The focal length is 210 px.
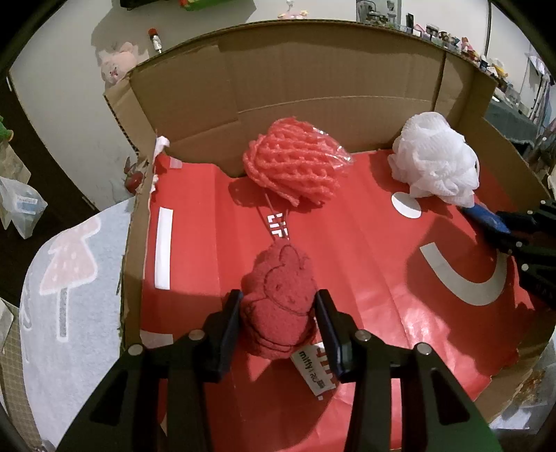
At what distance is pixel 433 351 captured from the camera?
0.192ft

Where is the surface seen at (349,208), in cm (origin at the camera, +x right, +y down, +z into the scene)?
(5.8, -2.7, 16.8)

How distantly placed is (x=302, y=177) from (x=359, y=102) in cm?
9.8

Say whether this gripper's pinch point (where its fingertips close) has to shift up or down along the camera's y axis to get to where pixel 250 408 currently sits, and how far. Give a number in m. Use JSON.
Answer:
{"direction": "down", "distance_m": 0.062}

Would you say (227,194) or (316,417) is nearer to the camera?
(316,417)

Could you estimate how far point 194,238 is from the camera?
0.135 meters

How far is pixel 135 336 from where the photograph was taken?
0.074 meters

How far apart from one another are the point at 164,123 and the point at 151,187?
0.058m

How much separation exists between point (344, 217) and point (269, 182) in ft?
0.215

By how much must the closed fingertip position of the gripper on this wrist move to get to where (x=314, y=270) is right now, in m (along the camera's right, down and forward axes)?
(0.025, -0.015, 0.015)

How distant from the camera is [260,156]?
0.143 meters

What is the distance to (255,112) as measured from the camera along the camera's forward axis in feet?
0.476

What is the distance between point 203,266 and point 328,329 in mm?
84

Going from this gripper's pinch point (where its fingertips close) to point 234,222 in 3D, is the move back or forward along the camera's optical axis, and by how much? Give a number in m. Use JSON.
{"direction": "forward", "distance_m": 0.035}

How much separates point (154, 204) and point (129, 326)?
0.081 metres

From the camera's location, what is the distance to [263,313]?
0.322 feet

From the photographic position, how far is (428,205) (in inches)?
6.46

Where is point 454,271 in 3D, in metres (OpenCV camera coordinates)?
(0.142, 0.024, 0.129)

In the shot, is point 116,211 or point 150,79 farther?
point 116,211

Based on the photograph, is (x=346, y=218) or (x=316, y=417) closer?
(x=316, y=417)

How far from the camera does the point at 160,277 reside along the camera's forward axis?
0.363ft

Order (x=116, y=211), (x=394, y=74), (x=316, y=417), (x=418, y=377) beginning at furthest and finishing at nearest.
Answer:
(x=116, y=211) → (x=394, y=74) → (x=316, y=417) → (x=418, y=377)

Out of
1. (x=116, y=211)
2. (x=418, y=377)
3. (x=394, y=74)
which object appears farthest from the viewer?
(x=116, y=211)

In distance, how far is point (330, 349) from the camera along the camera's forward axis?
0.077 m

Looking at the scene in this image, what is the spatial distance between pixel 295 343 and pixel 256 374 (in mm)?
38

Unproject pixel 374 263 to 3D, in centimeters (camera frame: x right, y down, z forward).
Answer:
(6.9, 1.6, 14.2)

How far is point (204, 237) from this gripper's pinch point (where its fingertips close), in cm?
6.3
